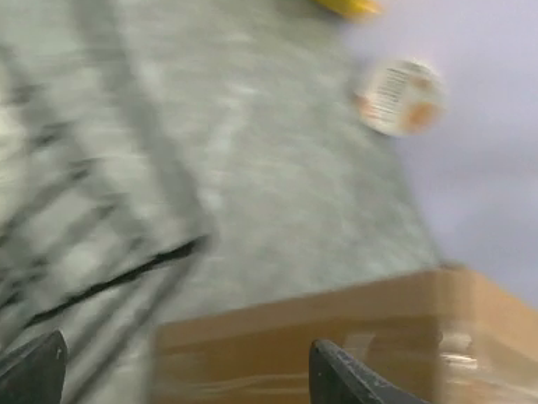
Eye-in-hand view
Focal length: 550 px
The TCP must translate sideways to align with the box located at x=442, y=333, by 10 cm right.
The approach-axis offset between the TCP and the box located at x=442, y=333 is 5 cm.
